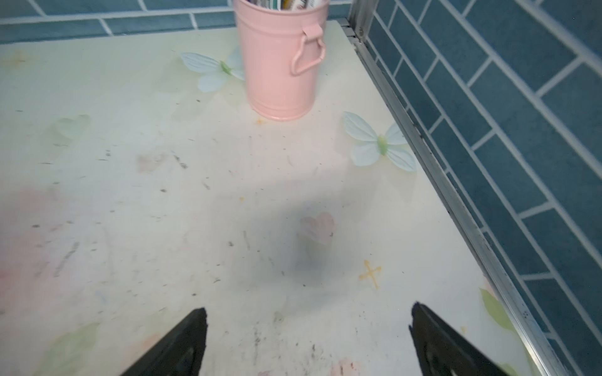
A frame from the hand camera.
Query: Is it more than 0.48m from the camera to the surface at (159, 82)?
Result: No.
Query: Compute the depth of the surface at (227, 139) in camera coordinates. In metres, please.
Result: 0.257m.
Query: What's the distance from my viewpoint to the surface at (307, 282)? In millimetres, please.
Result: 201mm.
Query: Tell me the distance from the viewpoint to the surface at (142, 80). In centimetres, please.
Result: 28.1cm.
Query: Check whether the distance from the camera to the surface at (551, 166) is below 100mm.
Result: No.
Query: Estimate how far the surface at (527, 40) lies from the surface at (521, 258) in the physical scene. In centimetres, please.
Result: 22.4cm.
